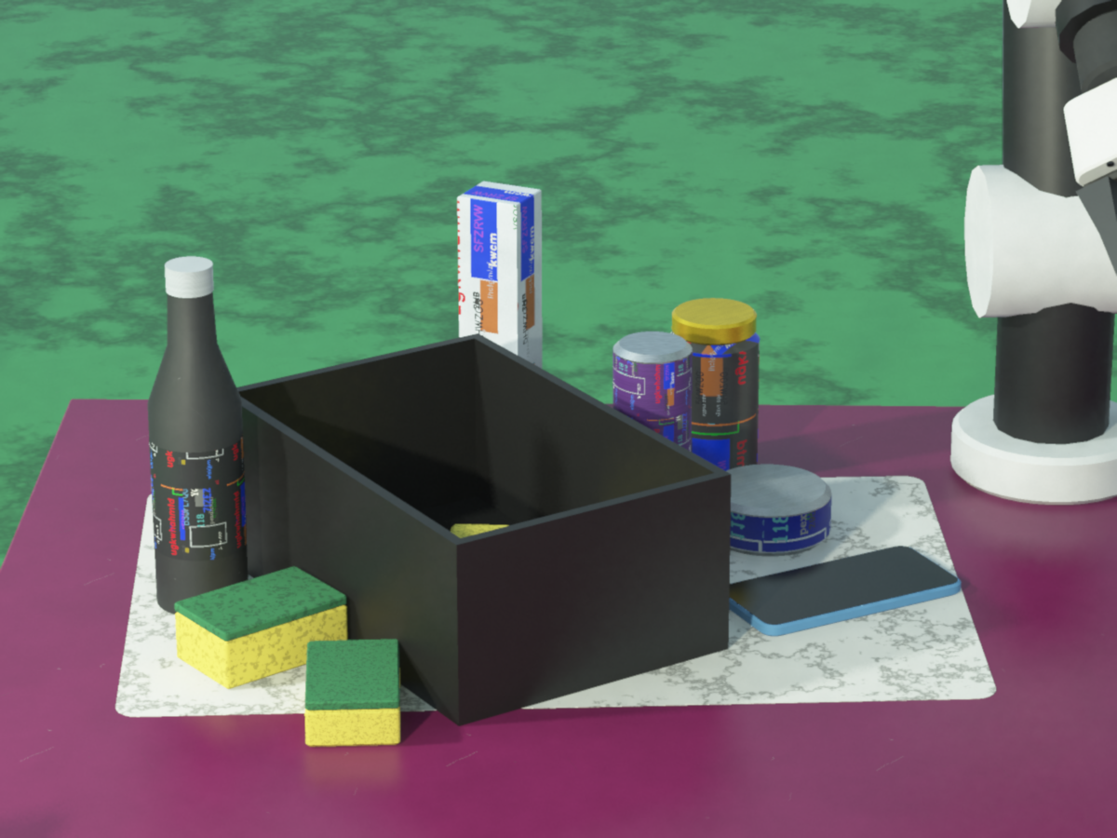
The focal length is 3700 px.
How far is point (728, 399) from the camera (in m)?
2.564
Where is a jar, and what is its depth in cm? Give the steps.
Location: (722, 379)
Edges: (710, 298), (731, 468)
Span in pixels = sqrt((731 - 710)^2 + (468 - 298)^2) = 171 px
True span: about 12.0 cm
Distance = focal length * true span / span in pixels = 3700 * 12.0 / 171 = 259.6 cm
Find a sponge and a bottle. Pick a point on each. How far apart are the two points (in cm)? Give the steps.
Sponge: at (258, 626), depth: about 228.6 cm
Bottle: at (195, 448), depth: about 234.4 cm
Offset across the image: about 11.8 cm
Depth offset = 234.4 - 228.6 = 5.8 cm
Straight-line distance = sqrt(offset across the image^2 + depth offset^2) = sqrt(11.8^2 + 5.8^2) = 13.1 cm
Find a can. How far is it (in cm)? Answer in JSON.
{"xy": [777, 510], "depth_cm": 246.2}
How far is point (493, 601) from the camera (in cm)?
222.6
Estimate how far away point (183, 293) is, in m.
2.321
